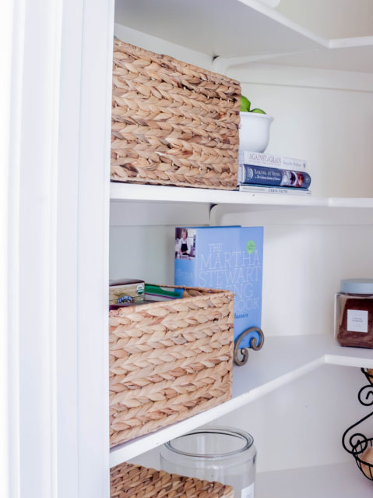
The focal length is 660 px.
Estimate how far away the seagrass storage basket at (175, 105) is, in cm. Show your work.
Opposite edges: (115, 38), (235, 188)
Physical size ≈ 28.8 cm
Apparent size = √((235 - 115)² + (188 - 38)²) = 192 px
Depth = focal length × physical size / apparent size = 660 × 28.8 / 192 = 99.0 cm
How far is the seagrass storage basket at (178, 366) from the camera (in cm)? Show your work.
Opposite edges: (152, 284), (152, 433)
Physical size ≈ 21.2 cm
Apparent size = 433 - 284 = 149 px
Depth = focal length × physical size / apparent size = 660 × 21.2 / 149 = 93.9 cm
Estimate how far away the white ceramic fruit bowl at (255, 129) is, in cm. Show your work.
Opposite edges: (256, 112), (256, 152)
Physical size ≈ 8.4 cm
Apparent size = 152 - 112 = 40 px
Depth = focal length × physical size / apparent size = 660 × 8.4 / 40 = 138.6 cm
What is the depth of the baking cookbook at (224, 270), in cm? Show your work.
Opposite edges: (235, 226), (235, 342)
Physical size ≈ 24.0 cm
Apparent size = 342 - 226 = 116 px
Depth = focal length × physical size / apparent size = 660 × 24.0 / 116 = 136.6 cm
